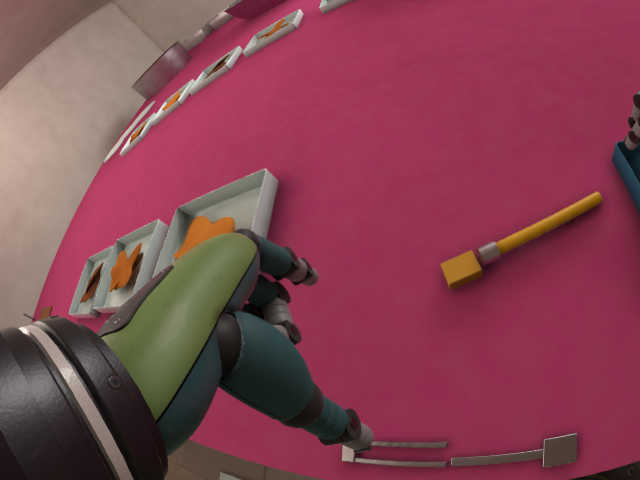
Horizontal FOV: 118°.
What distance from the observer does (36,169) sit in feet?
8.726

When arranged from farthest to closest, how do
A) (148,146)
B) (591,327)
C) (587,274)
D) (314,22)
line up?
1. (148,146)
2. (314,22)
3. (587,274)
4. (591,327)

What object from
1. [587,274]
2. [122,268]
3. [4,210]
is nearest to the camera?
[587,274]

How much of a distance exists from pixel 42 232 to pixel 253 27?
3.300 metres

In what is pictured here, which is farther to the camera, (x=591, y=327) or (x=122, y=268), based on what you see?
(x=122, y=268)

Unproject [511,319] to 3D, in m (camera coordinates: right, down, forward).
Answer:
(0.244, 0.101, 0.335)

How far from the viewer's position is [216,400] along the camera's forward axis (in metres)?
0.507

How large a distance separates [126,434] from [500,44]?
0.904 meters

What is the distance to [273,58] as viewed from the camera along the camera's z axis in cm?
130.6

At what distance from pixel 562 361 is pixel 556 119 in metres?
0.415

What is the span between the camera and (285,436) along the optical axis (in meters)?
0.409

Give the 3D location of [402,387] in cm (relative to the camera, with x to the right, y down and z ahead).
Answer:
(10.8, 19.4, 36.7)

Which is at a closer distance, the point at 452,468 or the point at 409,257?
the point at 452,468

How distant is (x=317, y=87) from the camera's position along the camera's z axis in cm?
89.5

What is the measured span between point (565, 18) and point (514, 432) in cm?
98.0

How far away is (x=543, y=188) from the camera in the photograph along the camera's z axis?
0.386 metres

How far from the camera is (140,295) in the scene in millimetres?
88

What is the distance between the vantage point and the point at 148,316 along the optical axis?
3.04 inches

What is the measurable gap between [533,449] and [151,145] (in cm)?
215.8

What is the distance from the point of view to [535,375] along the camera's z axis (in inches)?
11.20

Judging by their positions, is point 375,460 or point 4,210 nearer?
point 375,460

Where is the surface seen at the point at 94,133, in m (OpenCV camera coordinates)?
(-3.241, -1.531, 3.465)

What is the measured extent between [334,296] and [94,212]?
2.177 metres
